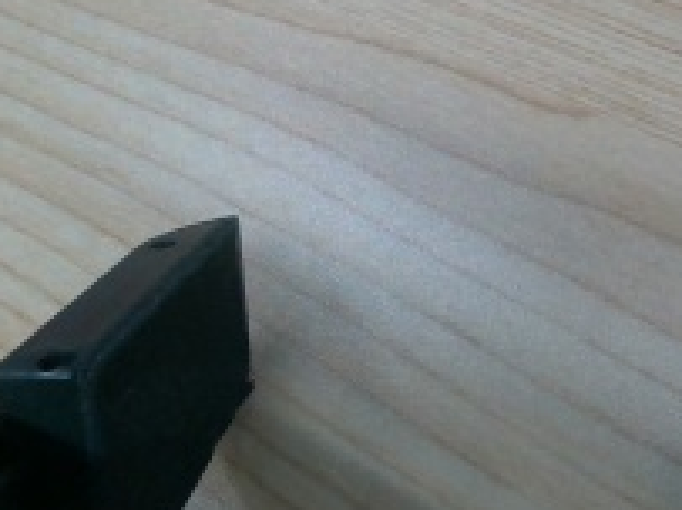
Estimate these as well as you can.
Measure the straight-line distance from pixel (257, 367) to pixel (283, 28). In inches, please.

2.5 in

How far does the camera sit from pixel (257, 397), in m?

0.104 m

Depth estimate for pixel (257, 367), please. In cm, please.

10.6 cm

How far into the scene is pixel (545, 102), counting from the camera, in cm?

11.8 cm

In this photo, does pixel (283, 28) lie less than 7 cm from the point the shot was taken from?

no

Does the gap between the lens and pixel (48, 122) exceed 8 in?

no

